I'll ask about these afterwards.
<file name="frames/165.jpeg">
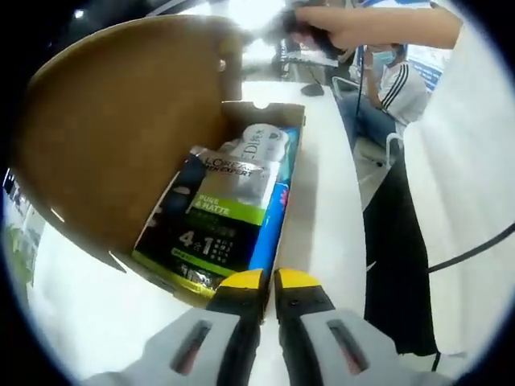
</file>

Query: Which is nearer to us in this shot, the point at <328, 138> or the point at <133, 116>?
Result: The point at <133, 116>, by the look of it.
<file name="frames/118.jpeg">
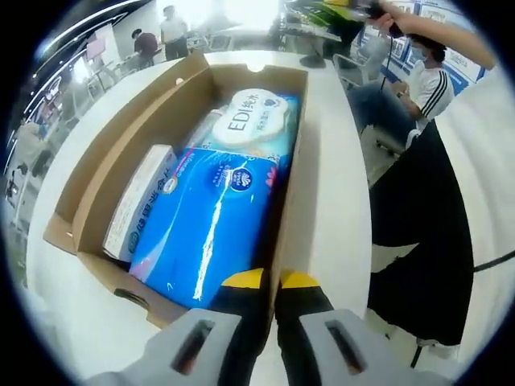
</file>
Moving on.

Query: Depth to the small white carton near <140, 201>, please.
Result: Approximately 11.5 cm.
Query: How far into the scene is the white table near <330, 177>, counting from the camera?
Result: 21.1 cm from the camera.
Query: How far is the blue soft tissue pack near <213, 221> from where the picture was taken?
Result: It's about 11.4 cm away.
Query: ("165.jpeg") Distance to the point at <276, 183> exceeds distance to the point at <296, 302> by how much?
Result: It's 11.3 cm deeper.
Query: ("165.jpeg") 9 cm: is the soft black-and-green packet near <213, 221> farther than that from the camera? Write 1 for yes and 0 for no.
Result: 1
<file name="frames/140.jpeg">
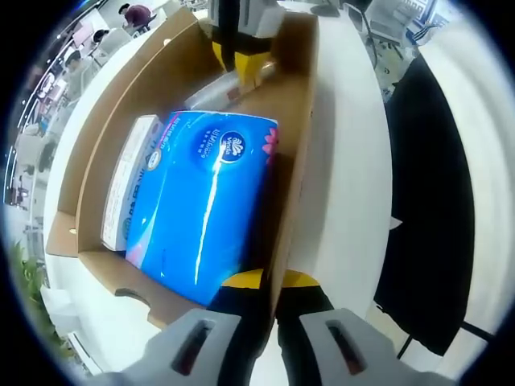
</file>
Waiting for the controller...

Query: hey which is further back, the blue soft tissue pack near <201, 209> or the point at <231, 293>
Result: I think the blue soft tissue pack near <201, 209>.
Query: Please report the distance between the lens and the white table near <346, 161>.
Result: It's about 15.8 cm away.
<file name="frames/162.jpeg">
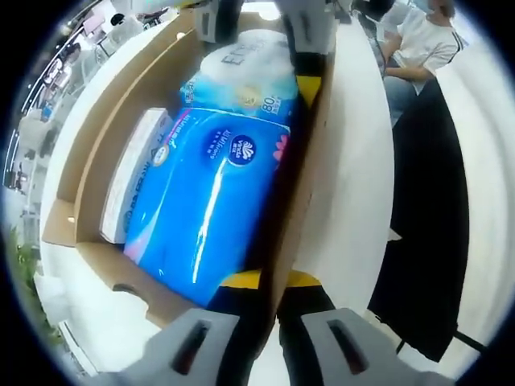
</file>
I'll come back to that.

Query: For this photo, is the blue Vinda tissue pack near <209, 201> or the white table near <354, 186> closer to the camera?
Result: The blue Vinda tissue pack sits closer.
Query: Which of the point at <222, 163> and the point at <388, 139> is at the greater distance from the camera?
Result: The point at <388, 139>.
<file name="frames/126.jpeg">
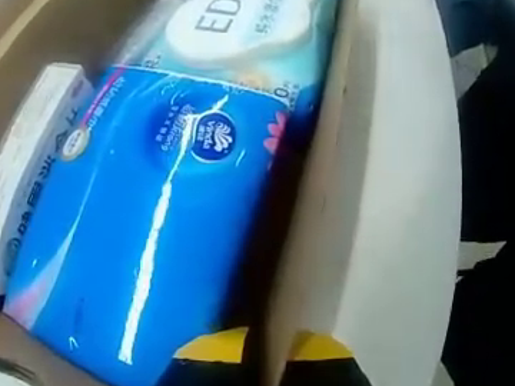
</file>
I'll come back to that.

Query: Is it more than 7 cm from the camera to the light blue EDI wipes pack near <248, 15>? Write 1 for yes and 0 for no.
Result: 1
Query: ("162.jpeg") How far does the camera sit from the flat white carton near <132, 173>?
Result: Estimated at 9.8 cm.
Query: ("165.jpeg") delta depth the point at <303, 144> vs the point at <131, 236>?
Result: Around 19.6 cm deeper.
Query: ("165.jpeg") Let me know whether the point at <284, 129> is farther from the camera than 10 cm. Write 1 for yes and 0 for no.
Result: 1
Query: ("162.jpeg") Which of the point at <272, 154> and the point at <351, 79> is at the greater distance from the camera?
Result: The point at <351, 79>.
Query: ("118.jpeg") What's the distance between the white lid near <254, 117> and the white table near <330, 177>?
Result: 12.1 cm
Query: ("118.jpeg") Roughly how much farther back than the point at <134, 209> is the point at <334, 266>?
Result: The point at <334, 266> is farther by 4.9 cm.
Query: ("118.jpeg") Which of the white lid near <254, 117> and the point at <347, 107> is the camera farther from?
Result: The more distant is the point at <347, 107>.
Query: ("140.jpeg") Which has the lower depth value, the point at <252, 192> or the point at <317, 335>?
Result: the point at <317, 335>
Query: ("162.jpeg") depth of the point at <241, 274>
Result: It's roughly 9.1 cm from the lens.
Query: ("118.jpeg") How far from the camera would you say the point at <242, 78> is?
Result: The point at <242, 78> sits about 20.7 cm away.
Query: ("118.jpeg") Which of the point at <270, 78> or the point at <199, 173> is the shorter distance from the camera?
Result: I'd say the point at <199, 173>.
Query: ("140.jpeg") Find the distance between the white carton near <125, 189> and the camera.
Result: Roughly 9.6 cm.
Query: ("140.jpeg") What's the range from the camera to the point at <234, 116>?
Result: Maybe 10.6 cm.
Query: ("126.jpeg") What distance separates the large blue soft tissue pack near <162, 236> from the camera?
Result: Approximately 10.1 cm.
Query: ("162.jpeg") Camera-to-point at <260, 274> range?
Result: I'd say 9.3 cm.
